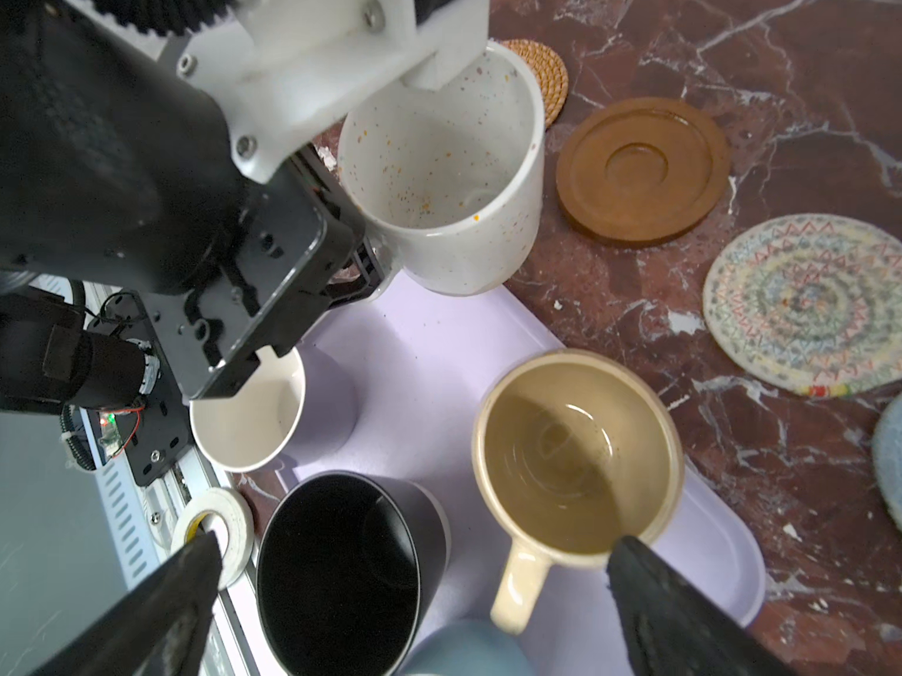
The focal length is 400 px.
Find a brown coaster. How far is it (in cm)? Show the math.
Location: (644, 157)
Edges: (629, 243), (656, 98)
Size in pixels = √((656 - 629)² + (243 - 98)²) = 147 px
True size ≈ 10.9 cm
Depth = focal length · true size / size in pixels = 400 · 10.9 / 147 = 29.7 cm
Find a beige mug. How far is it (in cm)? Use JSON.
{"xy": [578, 449], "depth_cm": 25.0}
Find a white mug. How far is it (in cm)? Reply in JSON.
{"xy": [441, 155], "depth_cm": 23.6}
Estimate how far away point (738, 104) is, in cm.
28.2
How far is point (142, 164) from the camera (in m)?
0.088
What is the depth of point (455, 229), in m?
0.157
